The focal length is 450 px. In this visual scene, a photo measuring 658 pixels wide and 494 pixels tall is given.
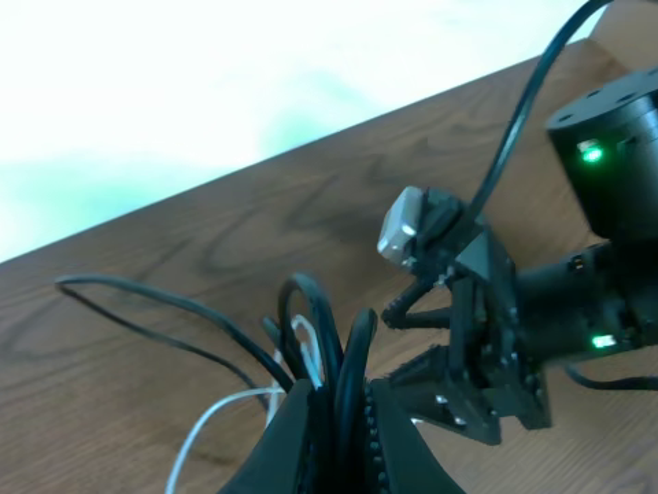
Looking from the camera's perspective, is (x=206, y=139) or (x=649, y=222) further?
(x=206, y=139)

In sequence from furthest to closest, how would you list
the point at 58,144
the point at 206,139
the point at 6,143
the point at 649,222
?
the point at 206,139 > the point at 58,144 > the point at 6,143 > the point at 649,222

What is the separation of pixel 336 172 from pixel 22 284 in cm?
37.5

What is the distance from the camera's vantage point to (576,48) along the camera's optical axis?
2.579 feet

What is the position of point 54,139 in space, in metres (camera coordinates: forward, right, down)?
(0.406, -0.247, -0.097)

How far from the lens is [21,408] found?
16.14 inches

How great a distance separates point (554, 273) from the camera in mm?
225

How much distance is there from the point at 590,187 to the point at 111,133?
1.355 ft

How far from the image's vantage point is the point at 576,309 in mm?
209

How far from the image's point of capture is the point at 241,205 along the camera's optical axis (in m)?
0.546

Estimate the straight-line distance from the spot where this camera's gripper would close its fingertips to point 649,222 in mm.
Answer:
160

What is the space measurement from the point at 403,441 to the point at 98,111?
17.03 inches

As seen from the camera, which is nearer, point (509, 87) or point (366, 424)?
point (366, 424)

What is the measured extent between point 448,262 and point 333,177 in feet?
1.255

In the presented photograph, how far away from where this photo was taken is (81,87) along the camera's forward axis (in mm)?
383

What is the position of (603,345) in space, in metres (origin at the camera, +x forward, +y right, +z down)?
(0.205, 0.130, 0.046)

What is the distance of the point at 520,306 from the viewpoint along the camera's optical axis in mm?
227

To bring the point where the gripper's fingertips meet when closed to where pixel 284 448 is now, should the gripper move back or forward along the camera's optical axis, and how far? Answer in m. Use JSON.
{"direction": "back", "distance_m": 0.031}

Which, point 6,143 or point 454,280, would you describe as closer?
point 454,280

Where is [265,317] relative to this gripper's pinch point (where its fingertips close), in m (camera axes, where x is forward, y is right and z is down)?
(0.372, -0.068, 0.040)

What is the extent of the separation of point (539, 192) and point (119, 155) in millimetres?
520

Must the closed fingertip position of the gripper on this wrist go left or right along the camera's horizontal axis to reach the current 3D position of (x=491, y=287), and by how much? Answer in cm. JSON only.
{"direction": "right", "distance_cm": 8.0}

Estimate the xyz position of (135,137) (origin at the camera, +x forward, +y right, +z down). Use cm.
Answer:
(45.1, -19.4, -10.9)

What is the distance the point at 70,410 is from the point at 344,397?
42.2 cm

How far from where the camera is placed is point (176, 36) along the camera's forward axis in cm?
39.3

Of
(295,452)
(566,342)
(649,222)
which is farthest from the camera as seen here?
(566,342)

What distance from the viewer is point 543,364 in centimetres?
22.4
